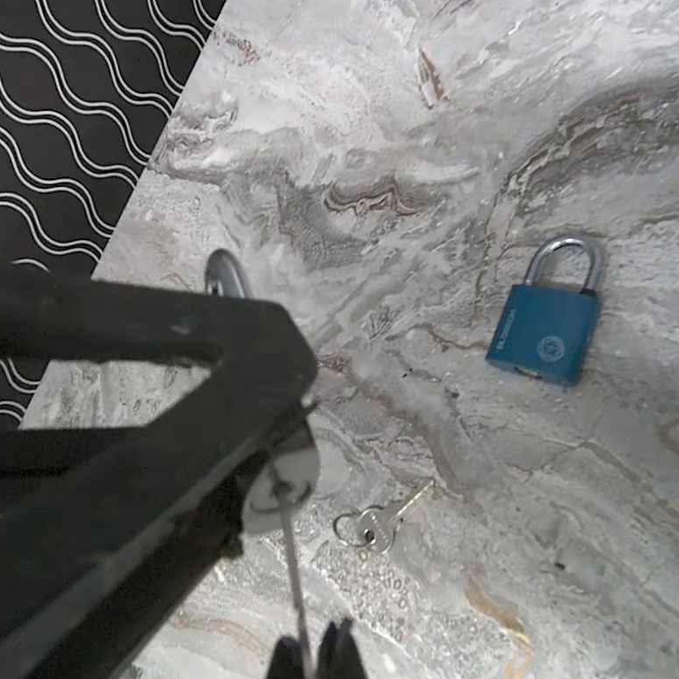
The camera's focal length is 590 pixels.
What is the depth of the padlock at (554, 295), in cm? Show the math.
Real size ≈ 6.5 cm
Edges: (529, 375), (575, 233)
Size in the image = √((575 − 529)² + (375 − 233)²) = 149 px
Distance = focal length × real size ÷ size in the image = 590 × 6.5 ÷ 149 = 25.7 cm
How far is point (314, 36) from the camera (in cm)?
45.7
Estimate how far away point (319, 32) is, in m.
0.455
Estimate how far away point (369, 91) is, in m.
0.391
